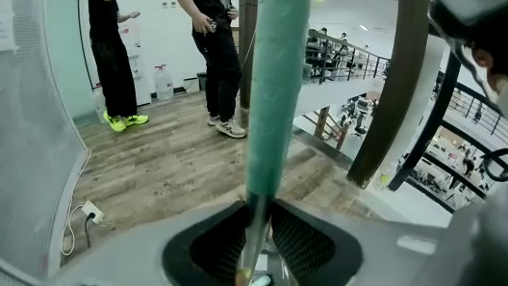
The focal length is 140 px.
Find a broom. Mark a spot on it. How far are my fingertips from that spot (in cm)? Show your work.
Where the fingertips would meet: pixel (263, 198), depth ≈ 11.0 cm
Broom: pixel (273, 80), depth ≈ 6.5 cm
Forward = object depth − fingertip depth = 6.5 − 11.0 = -4.5 cm
Right of the fingertips ≈ 0.2 cm
Down from the fingertips ≈ -7.7 cm
Straight-line distance = √(forward² + right² + down²) = √((-4.5)² + 0.2² + (-7.7)²) = 8.9 cm
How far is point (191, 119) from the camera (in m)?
1.564
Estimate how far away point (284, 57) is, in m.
0.062
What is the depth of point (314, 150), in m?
1.138
